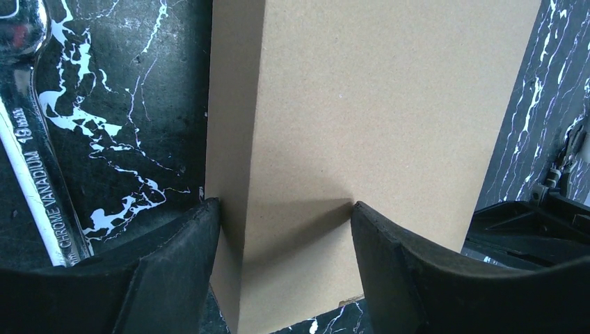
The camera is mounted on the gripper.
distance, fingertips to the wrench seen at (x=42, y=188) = 10.8 cm
